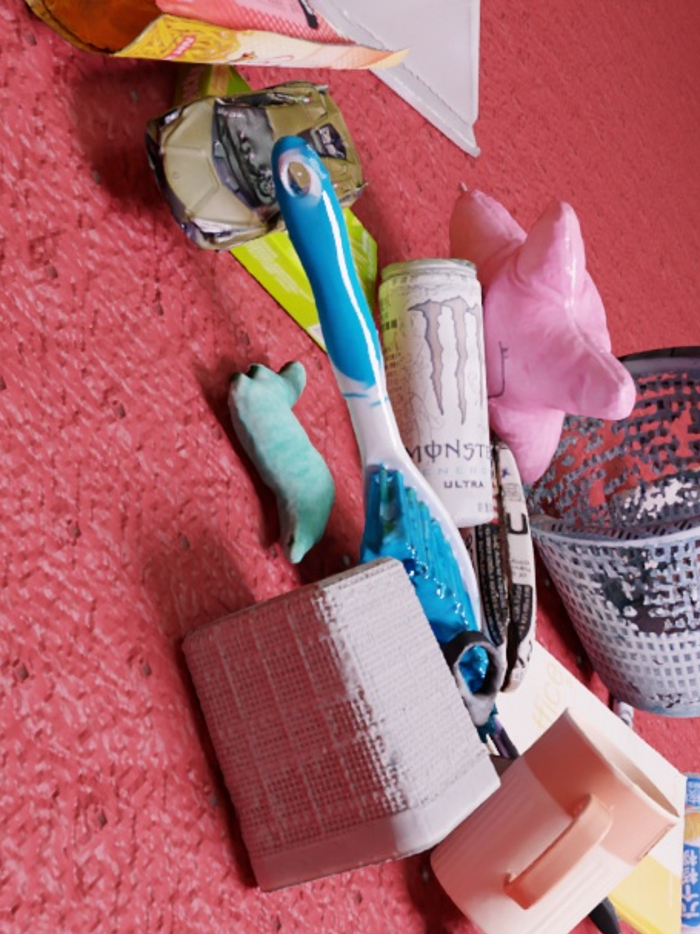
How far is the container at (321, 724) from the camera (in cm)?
60.6
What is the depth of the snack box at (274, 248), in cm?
74.7
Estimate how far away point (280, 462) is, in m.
0.671
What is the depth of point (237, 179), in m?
0.654
